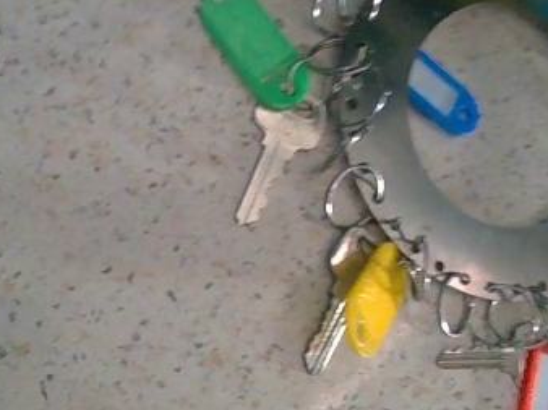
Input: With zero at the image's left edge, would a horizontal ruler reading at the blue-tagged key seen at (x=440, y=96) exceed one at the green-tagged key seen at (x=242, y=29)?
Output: Yes.
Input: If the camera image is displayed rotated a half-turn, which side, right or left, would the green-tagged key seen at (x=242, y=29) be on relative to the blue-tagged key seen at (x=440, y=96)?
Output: Right.
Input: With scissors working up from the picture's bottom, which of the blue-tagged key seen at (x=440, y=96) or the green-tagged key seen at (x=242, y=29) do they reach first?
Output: The blue-tagged key.
